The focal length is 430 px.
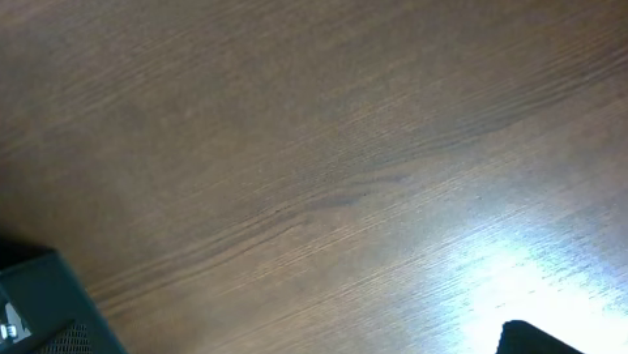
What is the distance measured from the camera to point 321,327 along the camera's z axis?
1.297 ft

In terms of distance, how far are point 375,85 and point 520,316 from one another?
257 millimetres

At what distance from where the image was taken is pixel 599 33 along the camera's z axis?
39.5 centimetres

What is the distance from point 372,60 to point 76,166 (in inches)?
11.22

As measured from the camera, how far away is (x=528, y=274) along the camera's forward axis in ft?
1.325

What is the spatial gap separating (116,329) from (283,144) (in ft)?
0.768

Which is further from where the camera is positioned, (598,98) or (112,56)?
(598,98)

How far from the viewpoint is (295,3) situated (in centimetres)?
37.8

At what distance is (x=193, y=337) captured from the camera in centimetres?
38.9

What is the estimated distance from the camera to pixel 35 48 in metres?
0.366

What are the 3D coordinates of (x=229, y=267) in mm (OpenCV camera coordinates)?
(-79, 83, 387)

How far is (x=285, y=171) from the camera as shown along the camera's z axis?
1.264 feet

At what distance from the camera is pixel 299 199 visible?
38.7 cm

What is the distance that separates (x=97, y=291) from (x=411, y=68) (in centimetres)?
35.4

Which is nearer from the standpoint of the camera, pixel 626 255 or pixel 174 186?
pixel 174 186

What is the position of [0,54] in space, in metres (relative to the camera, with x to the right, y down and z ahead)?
(-0.281, -0.110, 0.365)

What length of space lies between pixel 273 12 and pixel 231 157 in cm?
13.4

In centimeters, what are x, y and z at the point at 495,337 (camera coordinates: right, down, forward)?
(17.2, 15.3, 40.6)

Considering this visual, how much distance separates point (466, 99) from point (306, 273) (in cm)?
21.6

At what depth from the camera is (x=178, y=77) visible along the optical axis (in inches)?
14.78
